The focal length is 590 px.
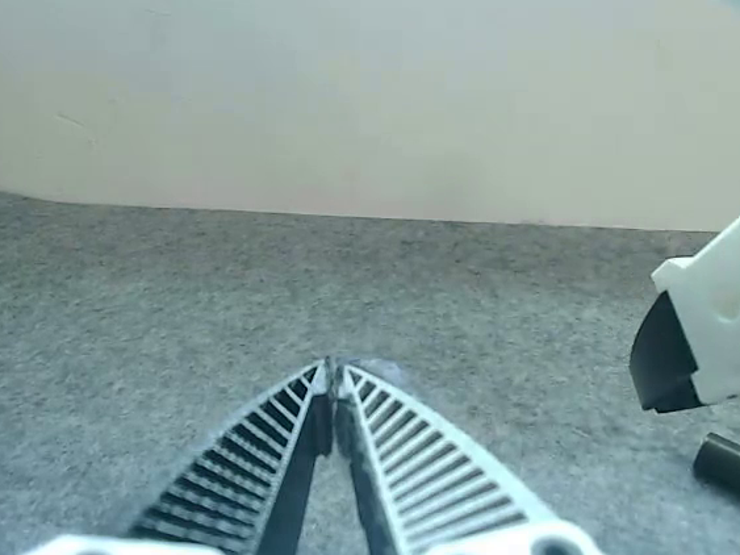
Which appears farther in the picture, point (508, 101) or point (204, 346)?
point (508, 101)

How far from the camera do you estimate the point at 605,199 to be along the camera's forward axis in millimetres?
448

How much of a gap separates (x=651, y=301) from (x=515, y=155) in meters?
0.143

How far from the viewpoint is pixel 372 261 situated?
424 mm

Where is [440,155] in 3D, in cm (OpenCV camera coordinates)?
(5.4, -9.2, 45.1)

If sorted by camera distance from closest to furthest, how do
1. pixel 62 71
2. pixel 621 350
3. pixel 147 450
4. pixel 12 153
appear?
pixel 147 450 → pixel 621 350 → pixel 62 71 → pixel 12 153

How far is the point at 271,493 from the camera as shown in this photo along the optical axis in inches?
3.55

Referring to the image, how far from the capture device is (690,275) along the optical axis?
0.530 feet

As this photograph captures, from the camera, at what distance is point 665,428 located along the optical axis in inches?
11.16

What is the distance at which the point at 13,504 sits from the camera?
0.257 meters

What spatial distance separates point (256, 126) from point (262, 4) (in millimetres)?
88

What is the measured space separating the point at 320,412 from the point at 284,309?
0.257m

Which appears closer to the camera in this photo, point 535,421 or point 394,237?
point 535,421

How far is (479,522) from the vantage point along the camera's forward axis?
8.2 cm

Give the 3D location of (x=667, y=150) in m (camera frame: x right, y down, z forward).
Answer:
(0.209, -0.089, 0.422)

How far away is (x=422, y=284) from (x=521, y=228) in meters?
0.112

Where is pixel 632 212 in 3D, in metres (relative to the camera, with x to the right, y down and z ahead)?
(0.197, -0.049, 0.450)

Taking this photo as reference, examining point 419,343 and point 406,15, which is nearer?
point 419,343

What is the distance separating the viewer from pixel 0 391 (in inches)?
12.57

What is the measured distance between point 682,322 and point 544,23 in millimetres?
290

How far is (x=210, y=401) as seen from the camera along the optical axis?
0.307m

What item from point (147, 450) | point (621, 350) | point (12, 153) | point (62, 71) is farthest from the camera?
point (12, 153)

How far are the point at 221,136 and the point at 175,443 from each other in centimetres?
27.1
